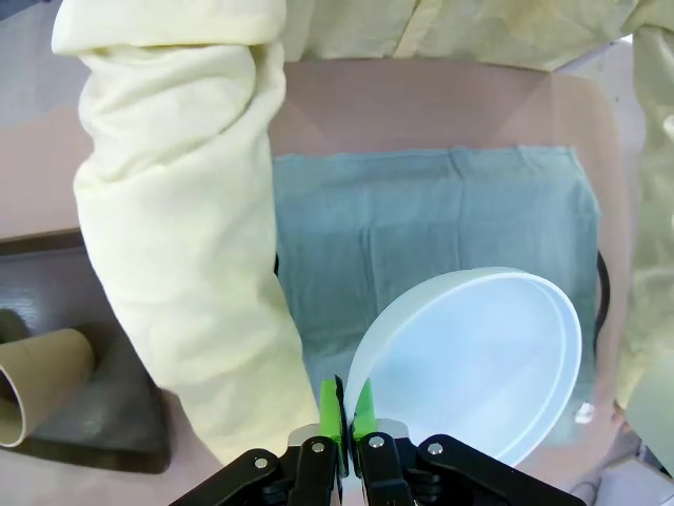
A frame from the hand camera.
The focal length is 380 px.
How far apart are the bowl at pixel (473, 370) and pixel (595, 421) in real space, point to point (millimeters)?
Roughly 436 millimeters
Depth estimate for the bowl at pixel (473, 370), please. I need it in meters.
Roughly 0.173 meters
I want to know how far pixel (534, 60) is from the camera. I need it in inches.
Roughly 14.4 inches
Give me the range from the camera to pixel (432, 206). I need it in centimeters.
Roughly 37.2 centimeters
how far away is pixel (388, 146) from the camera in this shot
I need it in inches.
Roughly 15.1 inches
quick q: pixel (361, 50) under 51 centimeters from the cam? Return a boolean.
True
